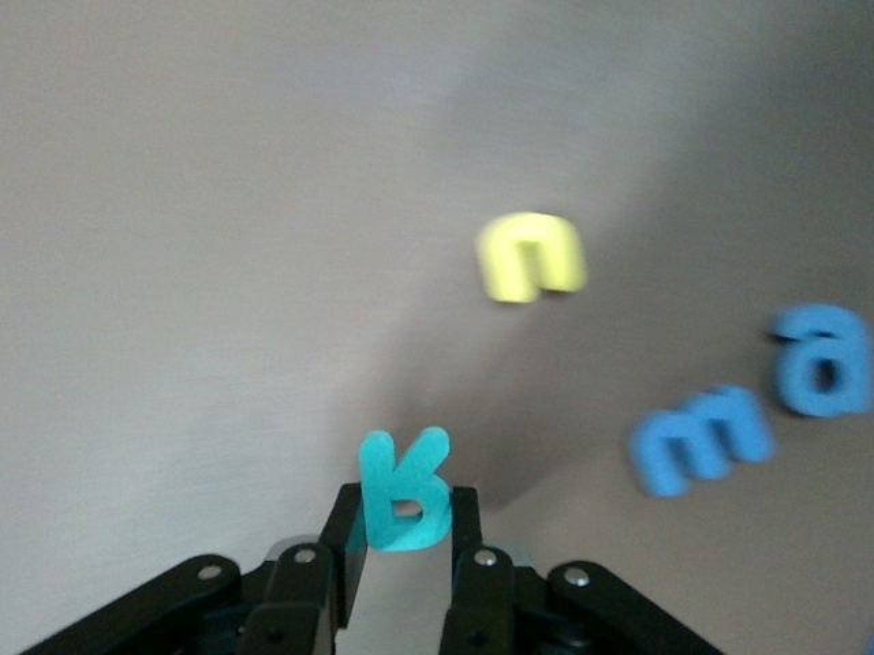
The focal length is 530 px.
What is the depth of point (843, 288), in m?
0.160
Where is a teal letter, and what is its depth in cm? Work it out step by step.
Position in the image: (404, 493)
Edge pixels: (404, 453), (409, 550)
Size in the image = sqrt((409 - 404)^2 + (550 - 453)^2) = 97 px
Physical size ≈ 2.8 cm
Distance from the camera = focal length * physical size / size in the image = 530 * 2.8 / 97 = 15.3 cm
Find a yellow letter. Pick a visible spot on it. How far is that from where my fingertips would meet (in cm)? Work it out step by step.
Where the fingertips would meet: pixel (408, 533), depth ≈ 16.4 cm
Yellow letter: pixel (531, 255), depth ≈ 16.2 cm
Forward = object depth - fingertip depth = 16.2 - 16.4 = -0.2 cm
Right of the fingertips ≈ 3.8 cm
Down from the fingertips ≈ -8.6 cm
Distance = sqrt(forward^2 + right^2 + down^2) = sqrt((-0.2)^2 + 3.8^2 + (-8.6)^2) = 9.4 cm
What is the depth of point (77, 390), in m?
0.173
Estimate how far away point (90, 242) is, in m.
0.168
